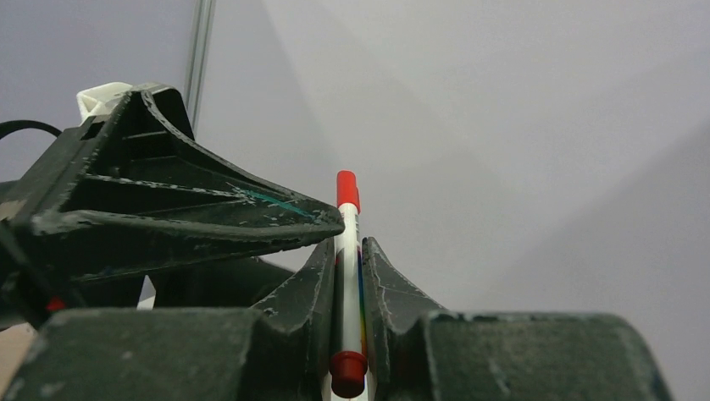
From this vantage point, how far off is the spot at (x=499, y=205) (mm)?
Close to 723mm.
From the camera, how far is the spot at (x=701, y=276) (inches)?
The depth is 24.9in.
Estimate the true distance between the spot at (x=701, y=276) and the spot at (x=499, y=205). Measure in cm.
Straight line: 34.9cm.
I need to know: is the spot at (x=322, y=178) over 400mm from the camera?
Yes
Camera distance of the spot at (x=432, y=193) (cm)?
Estimated at 75.8cm.
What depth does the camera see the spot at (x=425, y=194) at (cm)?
Around 76.3cm.
